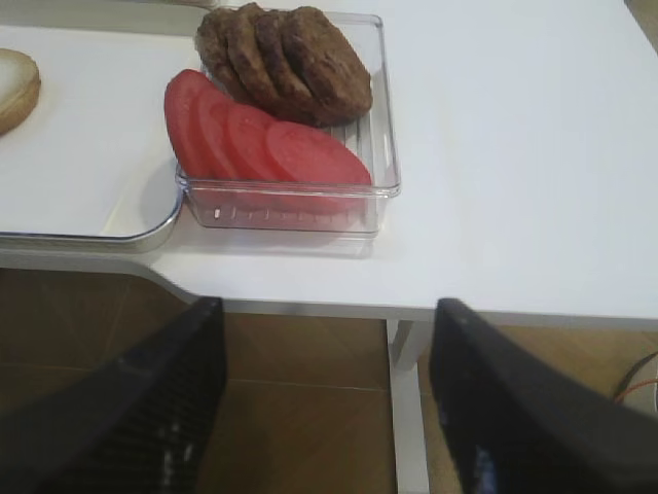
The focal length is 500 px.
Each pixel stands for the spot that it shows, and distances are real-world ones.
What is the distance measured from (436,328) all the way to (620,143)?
1.225 ft

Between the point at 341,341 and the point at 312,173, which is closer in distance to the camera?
the point at 312,173

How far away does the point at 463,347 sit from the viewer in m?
0.10

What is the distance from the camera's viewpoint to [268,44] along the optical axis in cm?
34.5

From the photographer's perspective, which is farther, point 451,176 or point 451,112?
point 451,112

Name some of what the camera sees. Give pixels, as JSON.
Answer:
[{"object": "meat box", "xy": [386, 155]}]

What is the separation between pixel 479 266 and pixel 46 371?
3.218 feet

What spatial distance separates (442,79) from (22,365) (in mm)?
994

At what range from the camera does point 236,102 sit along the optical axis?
0.35 m

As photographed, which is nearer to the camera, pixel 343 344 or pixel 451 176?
pixel 451 176

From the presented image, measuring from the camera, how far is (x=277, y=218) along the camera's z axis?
1.055ft

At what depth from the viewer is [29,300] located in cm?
109.5

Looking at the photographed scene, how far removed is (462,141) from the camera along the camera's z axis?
1.316 ft

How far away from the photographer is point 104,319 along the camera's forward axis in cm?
107.8

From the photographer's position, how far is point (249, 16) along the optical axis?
35.7 centimetres

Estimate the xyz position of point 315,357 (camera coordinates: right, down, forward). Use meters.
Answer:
(-0.036, 0.267, 1.062)

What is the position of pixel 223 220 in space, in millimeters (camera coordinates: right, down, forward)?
(-69, -7, 321)

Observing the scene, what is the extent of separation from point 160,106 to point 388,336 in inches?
32.50
